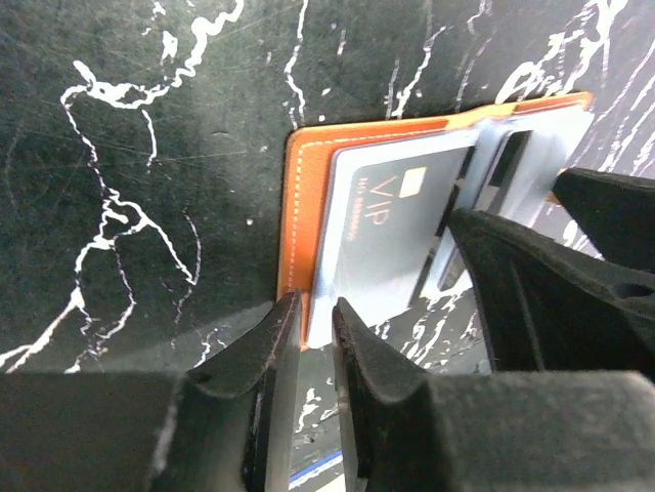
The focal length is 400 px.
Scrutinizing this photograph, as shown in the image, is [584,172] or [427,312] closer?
[584,172]

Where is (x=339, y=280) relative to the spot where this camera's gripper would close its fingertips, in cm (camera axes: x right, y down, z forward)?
(0.9, -0.7, 0.2)

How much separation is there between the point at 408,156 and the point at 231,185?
2.28 inches

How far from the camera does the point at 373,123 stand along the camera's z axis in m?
0.124

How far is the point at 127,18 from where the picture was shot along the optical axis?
0.077 m

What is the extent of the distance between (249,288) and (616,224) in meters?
0.165

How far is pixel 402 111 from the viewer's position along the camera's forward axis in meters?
0.130

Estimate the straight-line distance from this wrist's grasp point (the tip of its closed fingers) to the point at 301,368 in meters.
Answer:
0.062

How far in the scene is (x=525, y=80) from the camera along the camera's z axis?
15.5cm

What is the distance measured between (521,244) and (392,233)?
0.045m

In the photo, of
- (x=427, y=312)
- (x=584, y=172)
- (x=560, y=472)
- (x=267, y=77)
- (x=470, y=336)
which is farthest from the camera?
(x=470, y=336)

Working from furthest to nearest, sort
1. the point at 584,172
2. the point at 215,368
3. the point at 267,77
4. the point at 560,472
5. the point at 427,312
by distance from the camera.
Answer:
the point at 427,312
the point at 584,172
the point at 267,77
the point at 215,368
the point at 560,472

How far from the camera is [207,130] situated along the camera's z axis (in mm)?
99

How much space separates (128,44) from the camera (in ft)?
0.260

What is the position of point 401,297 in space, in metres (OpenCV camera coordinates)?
(0.038, 0.023, 0.185)

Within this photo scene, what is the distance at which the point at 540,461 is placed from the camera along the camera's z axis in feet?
0.096

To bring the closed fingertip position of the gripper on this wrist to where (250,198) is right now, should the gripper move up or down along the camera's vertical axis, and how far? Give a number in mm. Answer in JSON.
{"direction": "up", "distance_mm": 34}

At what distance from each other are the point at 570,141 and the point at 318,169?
137 mm

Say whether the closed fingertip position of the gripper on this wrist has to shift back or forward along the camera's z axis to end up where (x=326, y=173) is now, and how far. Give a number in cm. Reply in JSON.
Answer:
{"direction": "back", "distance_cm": 2.7}

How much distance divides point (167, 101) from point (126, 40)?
0.047ft

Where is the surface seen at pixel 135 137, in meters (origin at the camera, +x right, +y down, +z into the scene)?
(-0.042, -0.025, 0.091)

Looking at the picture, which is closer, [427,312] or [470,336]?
[427,312]

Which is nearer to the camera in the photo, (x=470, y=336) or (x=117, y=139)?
(x=117, y=139)

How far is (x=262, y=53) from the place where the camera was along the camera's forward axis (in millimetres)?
95

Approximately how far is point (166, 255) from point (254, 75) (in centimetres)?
5.5

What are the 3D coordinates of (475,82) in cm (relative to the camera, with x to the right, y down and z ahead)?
(5.5, -5.9, 14.1)

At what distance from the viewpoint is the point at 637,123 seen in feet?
0.787
